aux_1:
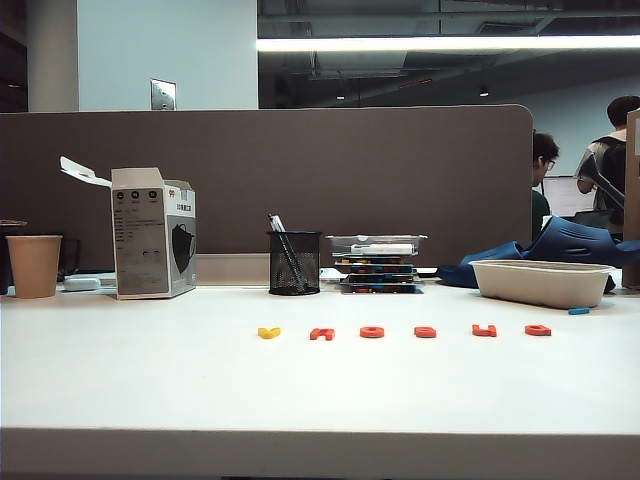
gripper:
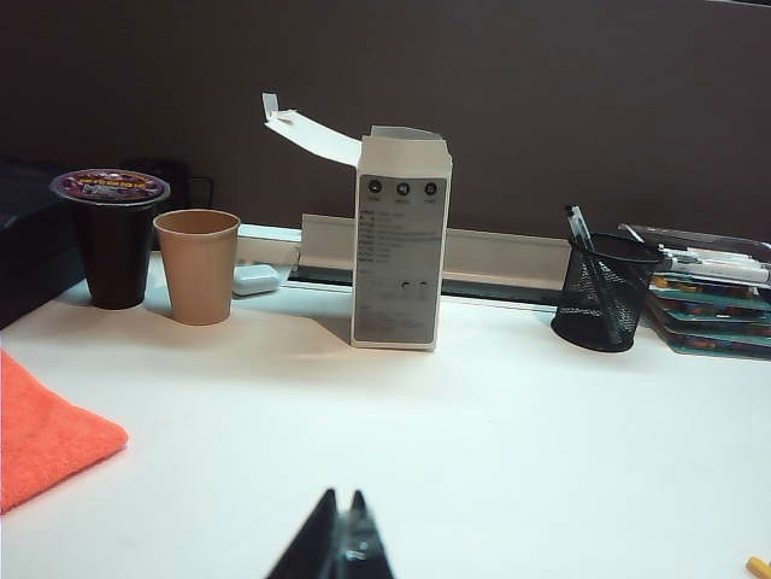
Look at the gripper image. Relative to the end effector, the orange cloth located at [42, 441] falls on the left.
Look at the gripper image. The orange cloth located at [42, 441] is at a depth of 13.5 inches.
